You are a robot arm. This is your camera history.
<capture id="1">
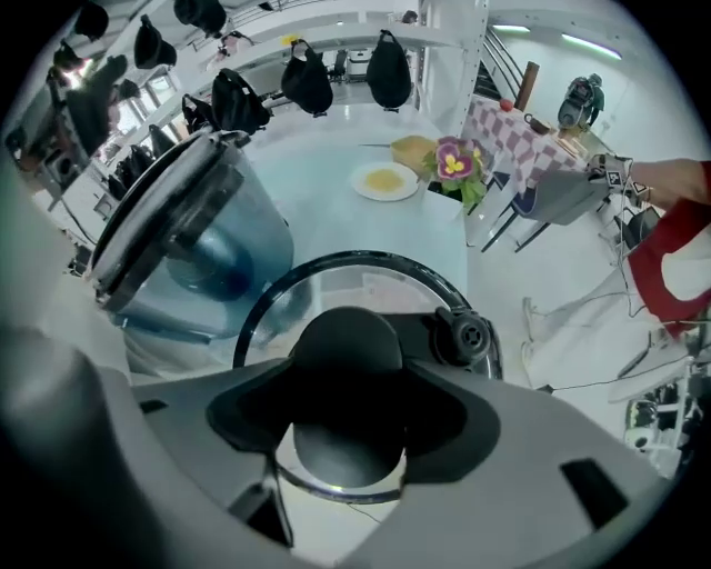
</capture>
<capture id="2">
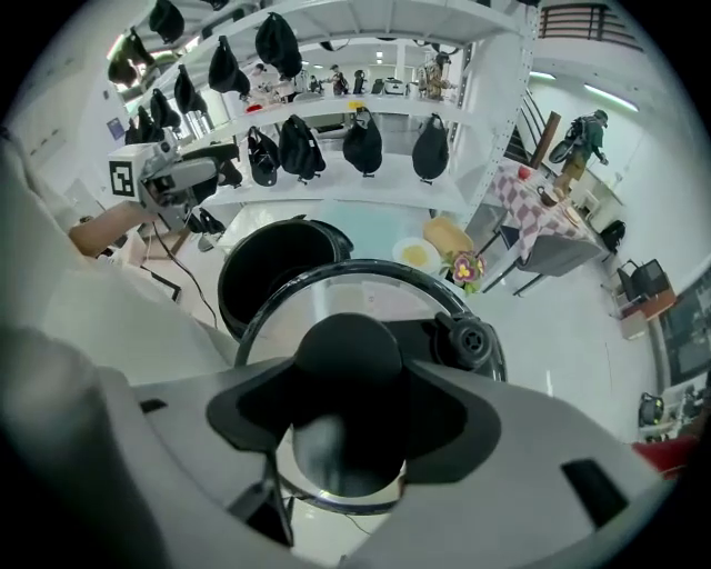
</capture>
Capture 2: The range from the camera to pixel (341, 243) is 29.9 cm.
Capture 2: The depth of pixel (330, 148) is 126.9 cm.
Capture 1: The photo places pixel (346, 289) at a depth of 14.7 cm.
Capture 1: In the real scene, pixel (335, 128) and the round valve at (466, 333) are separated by 85.9 cm, point to point.
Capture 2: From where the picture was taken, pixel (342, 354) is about 9.6 cm away.
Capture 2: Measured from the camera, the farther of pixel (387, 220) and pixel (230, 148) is pixel (387, 220).
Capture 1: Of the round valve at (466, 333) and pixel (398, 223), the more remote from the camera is pixel (398, 223).
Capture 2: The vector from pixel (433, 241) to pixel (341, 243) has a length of 37.4 cm.
